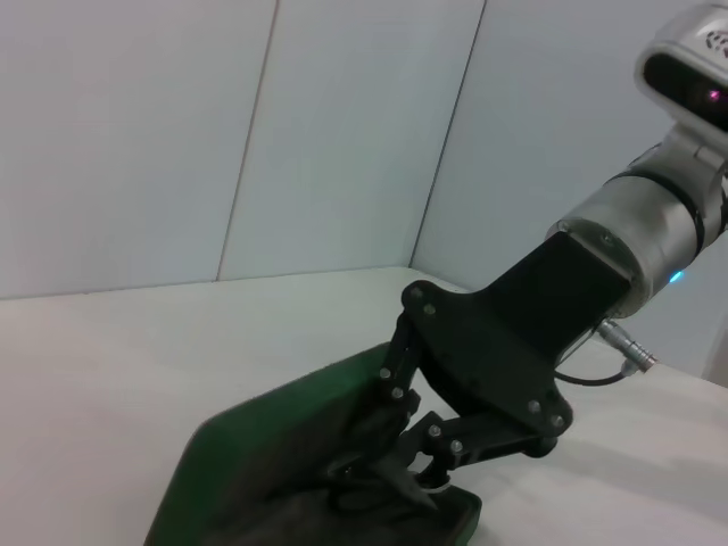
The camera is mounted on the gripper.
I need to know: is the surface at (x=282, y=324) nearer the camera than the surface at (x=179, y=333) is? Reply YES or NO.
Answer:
NO
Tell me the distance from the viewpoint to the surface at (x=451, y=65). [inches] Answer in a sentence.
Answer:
From the viewpoint of this photo, the surface at (x=451, y=65) is 35.1 in away.
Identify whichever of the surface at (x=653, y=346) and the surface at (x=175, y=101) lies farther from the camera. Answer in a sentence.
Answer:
Comparing the surface at (x=175, y=101) and the surface at (x=653, y=346), the more distant object is the surface at (x=653, y=346).
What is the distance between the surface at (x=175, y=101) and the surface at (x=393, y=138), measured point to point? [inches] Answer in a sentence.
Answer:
The estimated distance from the surface at (x=393, y=138) to the surface at (x=175, y=101) is 13.4 in.
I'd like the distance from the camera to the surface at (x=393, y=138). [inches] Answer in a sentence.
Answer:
The surface at (x=393, y=138) lies at roughly 32.3 in from the camera.
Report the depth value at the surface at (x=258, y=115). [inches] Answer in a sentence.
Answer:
Relative to the camera, the surface at (x=258, y=115) sits at a depth of 24.1 in.
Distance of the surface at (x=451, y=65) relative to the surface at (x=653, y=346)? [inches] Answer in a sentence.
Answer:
The vector from the surface at (x=653, y=346) to the surface at (x=451, y=65) has a length of 16.7 in.
